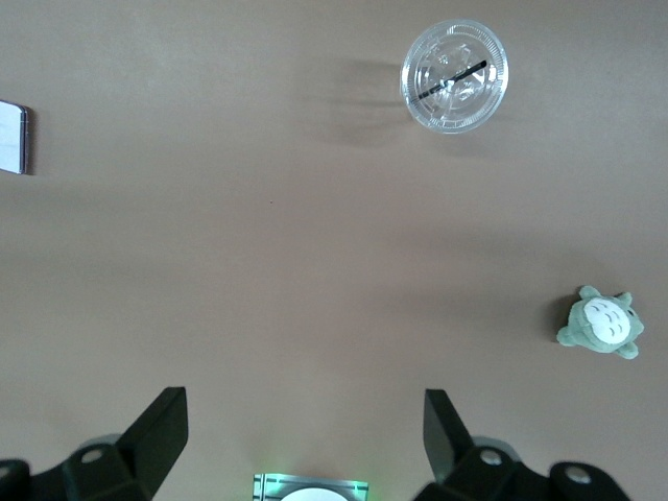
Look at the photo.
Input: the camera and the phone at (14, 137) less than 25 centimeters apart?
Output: No.
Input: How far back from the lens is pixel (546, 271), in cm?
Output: 58 centimeters.
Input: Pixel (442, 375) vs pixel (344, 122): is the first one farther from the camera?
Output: Yes.
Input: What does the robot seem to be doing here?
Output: unclear; perhaps about to pick something up
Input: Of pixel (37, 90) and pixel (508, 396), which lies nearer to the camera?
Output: Pixel (37, 90).
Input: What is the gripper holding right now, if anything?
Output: nothing
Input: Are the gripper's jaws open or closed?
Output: The gripper is open, with its two black fingers spread wide apart.
